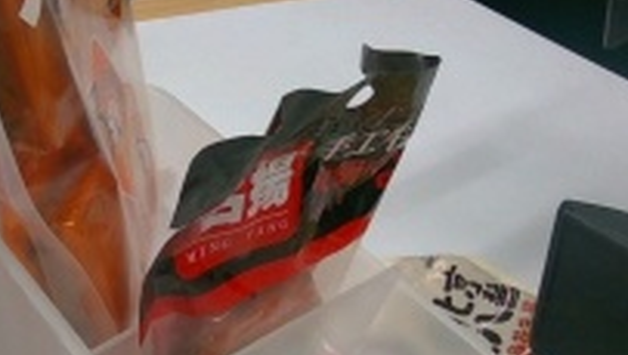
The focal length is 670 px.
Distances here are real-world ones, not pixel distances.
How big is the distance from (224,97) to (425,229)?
15.6 cm

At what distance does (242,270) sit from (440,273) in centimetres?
18.0

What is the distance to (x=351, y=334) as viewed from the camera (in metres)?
0.260

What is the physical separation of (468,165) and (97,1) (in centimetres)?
29.4

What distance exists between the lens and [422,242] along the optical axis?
375mm

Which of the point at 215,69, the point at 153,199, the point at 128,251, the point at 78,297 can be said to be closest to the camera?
the point at 78,297

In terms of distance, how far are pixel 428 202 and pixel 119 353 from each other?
259mm

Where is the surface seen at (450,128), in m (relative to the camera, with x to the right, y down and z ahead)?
(0.092, -0.033, 0.496)

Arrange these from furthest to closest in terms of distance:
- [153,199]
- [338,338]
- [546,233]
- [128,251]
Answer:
[546,233] → [153,199] → [338,338] → [128,251]

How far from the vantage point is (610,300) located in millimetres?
88

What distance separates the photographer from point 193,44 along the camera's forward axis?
0.492 meters

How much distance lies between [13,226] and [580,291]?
0.134 metres

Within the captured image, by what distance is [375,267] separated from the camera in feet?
0.870

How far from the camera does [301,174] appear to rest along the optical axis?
183mm

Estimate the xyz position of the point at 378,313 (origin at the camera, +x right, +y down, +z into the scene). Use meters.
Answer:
(0.025, 0.054, 0.267)

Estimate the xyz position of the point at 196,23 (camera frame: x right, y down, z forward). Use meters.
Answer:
(-0.092, -0.119, 0.526)

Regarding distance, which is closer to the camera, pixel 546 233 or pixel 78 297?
pixel 78 297

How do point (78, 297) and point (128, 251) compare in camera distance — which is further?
point (128, 251)

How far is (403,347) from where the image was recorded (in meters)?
0.268

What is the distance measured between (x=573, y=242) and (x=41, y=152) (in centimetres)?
13.1

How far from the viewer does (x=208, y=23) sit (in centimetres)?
53.2

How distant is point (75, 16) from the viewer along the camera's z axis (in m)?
0.199

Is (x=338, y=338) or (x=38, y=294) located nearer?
(x=38, y=294)
